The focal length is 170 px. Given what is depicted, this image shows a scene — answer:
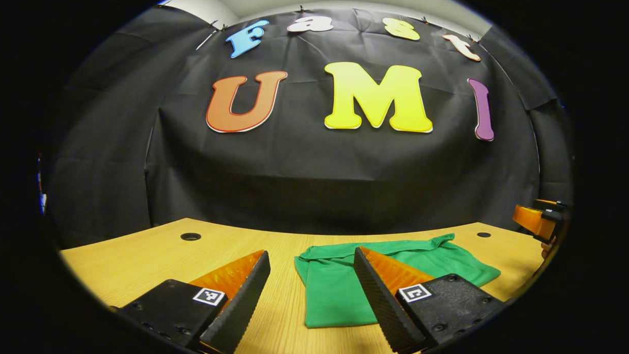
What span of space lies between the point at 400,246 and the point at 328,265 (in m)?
0.183

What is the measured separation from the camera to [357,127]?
0.449 m

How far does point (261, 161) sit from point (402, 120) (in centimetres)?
44.8

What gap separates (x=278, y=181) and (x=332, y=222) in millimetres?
205

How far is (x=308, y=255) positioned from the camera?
29.9 centimetres

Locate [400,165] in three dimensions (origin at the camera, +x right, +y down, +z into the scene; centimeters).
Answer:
(24.3, -3.8, 42.0)

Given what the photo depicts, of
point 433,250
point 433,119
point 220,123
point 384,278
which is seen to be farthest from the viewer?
point 220,123

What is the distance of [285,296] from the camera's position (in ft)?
0.542

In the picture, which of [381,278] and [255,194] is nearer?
[381,278]

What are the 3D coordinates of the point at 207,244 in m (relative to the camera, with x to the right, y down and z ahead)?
(-0.247, 0.176, 0.289)

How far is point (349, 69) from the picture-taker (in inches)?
17.49

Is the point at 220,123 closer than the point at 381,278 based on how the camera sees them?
No

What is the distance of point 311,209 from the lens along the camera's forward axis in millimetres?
461

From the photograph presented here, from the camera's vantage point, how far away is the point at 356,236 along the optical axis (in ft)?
1.360

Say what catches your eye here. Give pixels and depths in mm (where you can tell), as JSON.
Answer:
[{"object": "wooden table", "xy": [139, 255]}, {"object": "black cloth wall", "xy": [313, 162], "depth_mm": 456}, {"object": "green shirt", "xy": [339, 280], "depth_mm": 206}]

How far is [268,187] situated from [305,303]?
37.1 cm

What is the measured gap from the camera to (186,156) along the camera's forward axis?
0.471 metres

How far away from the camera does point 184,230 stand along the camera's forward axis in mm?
332
